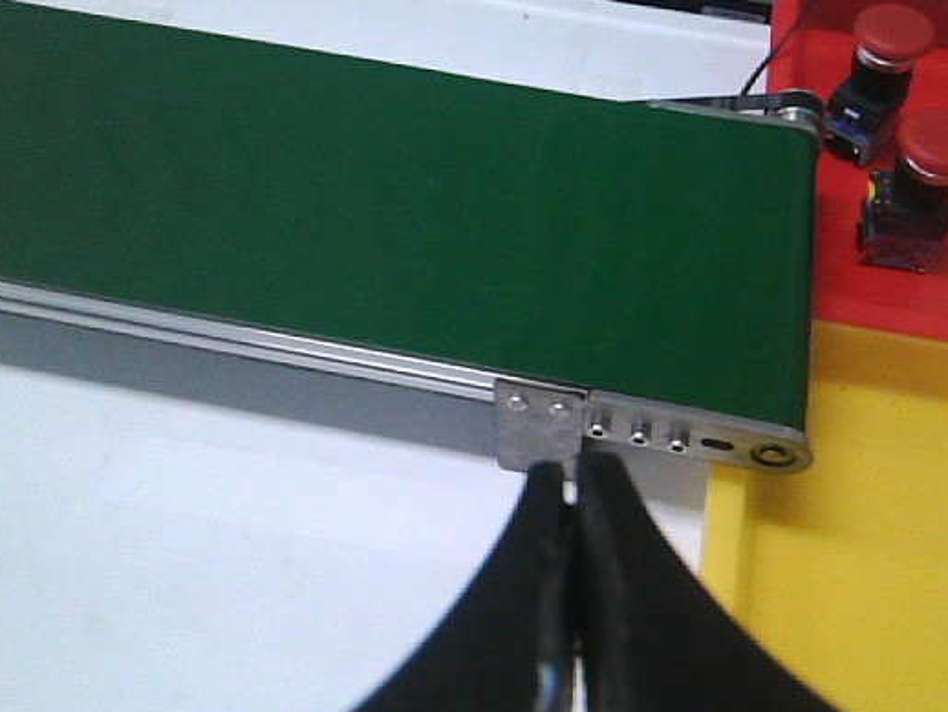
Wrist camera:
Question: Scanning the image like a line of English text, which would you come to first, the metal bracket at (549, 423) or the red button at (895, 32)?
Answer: the metal bracket

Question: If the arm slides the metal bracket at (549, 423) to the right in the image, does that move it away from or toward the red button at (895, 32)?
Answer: toward

